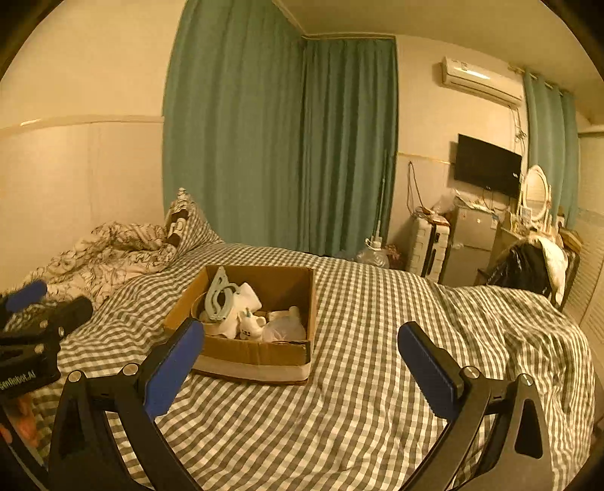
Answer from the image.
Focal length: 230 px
Q: Which is farther out, the pale grey-green plastic hook clip seen at x=218, y=298 or the TV seen at x=486, y=164? Answer in a sentence.
A: Between the pale grey-green plastic hook clip seen at x=218, y=298 and the TV seen at x=486, y=164, the object deeper in the scene is the TV.
Q: Work out how far the brown cardboard box seen at x=257, y=353 is from the small fridge seen at x=469, y=246. [cm] Answer in a sentence.
A: A straight line from the brown cardboard box seen at x=257, y=353 to the small fridge seen at x=469, y=246 would be 186.6 centimeters long.
Q: Please compute the straight-line distance between the spot at x=440, y=162 and the spot at x=446, y=386. [cm] Answer in a sentence.
A: Going straight from the spot at x=440, y=162 to the spot at x=446, y=386 covers 224.5 centimeters.
Q: Could you estimate how far the brown cardboard box seen at x=257, y=353 is from the camera? [cm] Answer in a sentence.
A: The brown cardboard box seen at x=257, y=353 is at a depth of 28.2 centimeters.
Q: distance from camera to the small fridge seen at x=469, y=246? [cm] Answer in a sentence.
A: The distance between the lens and the small fridge seen at x=469, y=246 is 151.2 centimeters.
Q: Of the suitcase seen at x=428, y=241 and the spot at x=142, y=286, which sits deeper in the scene? Answer in a sentence.
A: In this photo, of the suitcase seen at x=428, y=241 and the spot at x=142, y=286, the more distant one is the suitcase seen at x=428, y=241.
Q: What's the distance from my viewpoint to the spot at x=446, y=386? [cm] Answer in a sentence.
A: The spot at x=446, y=386 lies at roughly 6.0 centimeters from the camera.
